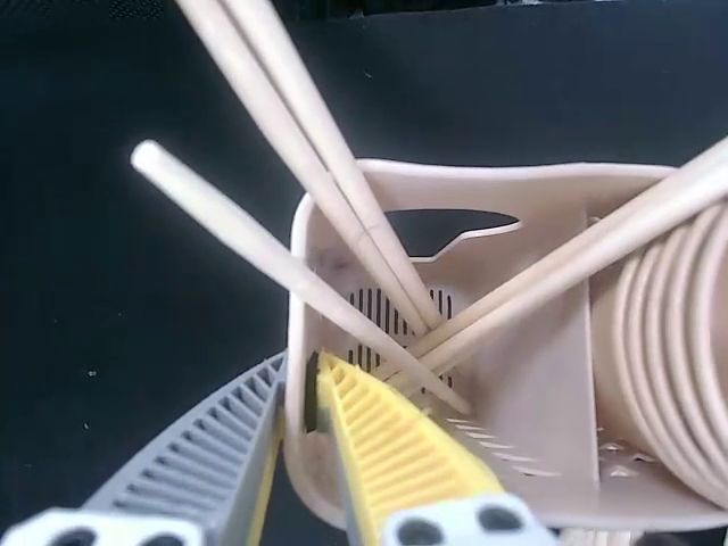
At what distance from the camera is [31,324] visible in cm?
25.6

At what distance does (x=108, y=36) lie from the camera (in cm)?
28.5

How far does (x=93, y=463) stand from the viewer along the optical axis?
24.4cm

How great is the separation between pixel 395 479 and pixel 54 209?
0.25 m

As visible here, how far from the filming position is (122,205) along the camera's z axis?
26.8 centimetres

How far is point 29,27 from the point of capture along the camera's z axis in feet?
0.94

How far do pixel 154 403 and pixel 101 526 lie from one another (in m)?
0.19

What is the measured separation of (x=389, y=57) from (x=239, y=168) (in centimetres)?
10.4

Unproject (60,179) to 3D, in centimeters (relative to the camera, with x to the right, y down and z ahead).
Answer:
(-15.1, -4.5, 26.9)

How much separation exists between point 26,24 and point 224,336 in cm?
20.8

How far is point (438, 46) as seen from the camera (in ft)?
0.95

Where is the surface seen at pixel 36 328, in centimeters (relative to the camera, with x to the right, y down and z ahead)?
(-15.5, 3.0, 25.6)

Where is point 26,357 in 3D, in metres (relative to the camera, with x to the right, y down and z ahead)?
(-0.158, 0.045, 0.253)

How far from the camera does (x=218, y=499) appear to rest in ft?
0.26

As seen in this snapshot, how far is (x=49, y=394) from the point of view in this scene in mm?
250

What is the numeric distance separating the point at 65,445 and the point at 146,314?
70mm

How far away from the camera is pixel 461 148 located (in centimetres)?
27.9

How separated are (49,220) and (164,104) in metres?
0.08
